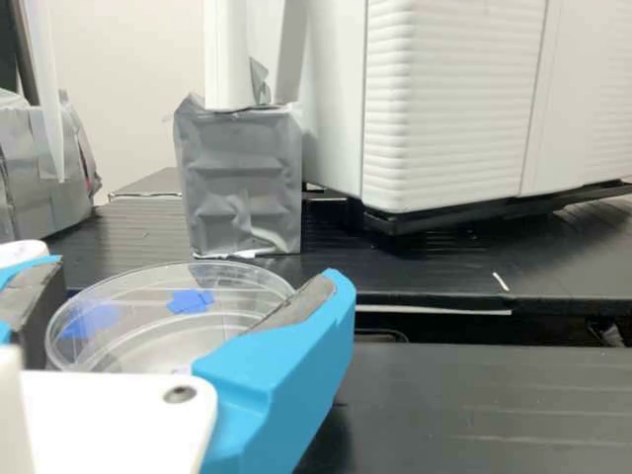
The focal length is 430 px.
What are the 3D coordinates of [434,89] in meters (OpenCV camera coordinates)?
(0.077, -0.100, 0.292)

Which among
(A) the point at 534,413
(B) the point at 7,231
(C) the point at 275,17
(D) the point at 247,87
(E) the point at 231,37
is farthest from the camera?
(C) the point at 275,17

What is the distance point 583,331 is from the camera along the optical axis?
0.271m

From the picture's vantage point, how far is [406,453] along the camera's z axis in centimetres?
14.5

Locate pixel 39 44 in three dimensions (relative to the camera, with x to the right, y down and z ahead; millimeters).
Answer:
(-195, -134, 303)

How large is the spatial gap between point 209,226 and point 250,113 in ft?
0.309

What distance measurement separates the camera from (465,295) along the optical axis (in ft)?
0.886

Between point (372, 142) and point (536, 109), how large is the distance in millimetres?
136

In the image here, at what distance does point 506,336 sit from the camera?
0.899 ft

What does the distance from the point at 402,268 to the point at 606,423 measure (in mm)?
168

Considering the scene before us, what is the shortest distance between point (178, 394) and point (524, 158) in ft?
1.141

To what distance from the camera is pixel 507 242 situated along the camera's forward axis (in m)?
0.357

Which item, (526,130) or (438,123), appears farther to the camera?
(526,130)

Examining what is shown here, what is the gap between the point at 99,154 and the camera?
949 mm

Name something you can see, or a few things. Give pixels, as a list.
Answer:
- lid (238, 283)

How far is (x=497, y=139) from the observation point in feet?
1.082

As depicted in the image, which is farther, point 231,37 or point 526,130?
point 526,130

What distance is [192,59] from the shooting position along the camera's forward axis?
0.867 meters
